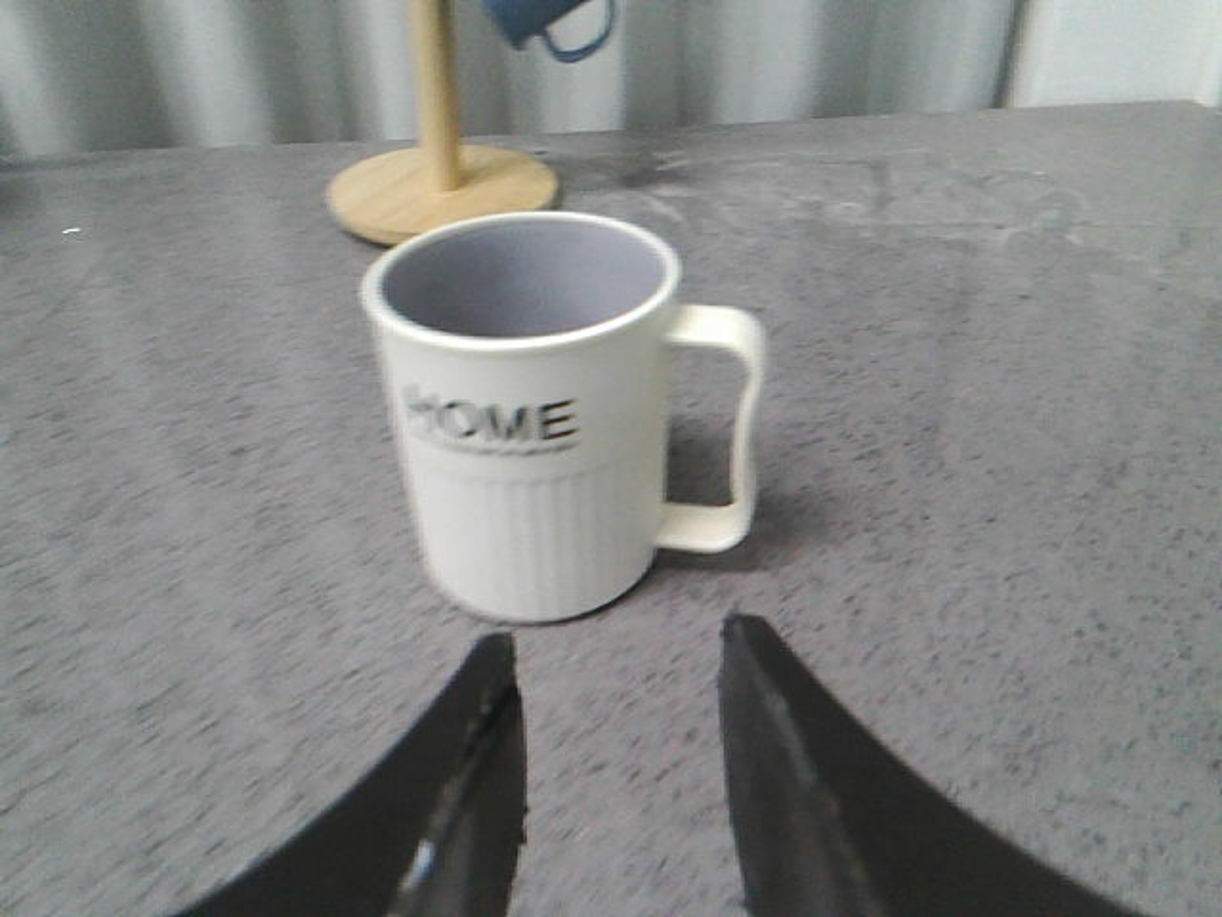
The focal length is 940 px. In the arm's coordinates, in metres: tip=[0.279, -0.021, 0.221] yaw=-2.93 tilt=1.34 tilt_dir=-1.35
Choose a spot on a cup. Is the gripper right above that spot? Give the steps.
Cup: at (569, 507)
Where the gripper would land: below the picture
Offset right in the picture: about -0.017 m
Offset up in the picture: about 0.124 m
Picture right, in the arm's axes = (cos(yaw), sin(yaw)) = (cos(-2.93), sin(-2.93)) = (-0.978, -0.210)
Picture up, in the arm's axes = (-sin(yaw), cos(yaw)) = (0.210, -0.978)
Move = offset right * picture right + offset up * picture up = -0.017 * (-0.978, -0.210) + 0.124 * (0.210, -0.978) = (0.043, -0.118) m
New position = tip + move = (0.279, -0.021) + (0.043, -0.118) = (0.322, -0.139) m
Distance to move = sqrt(0.043^2 + (-0.118)^2) = 0.126 m
Lined up (within 0.02 m)? 0.126 >= 0.02, so no
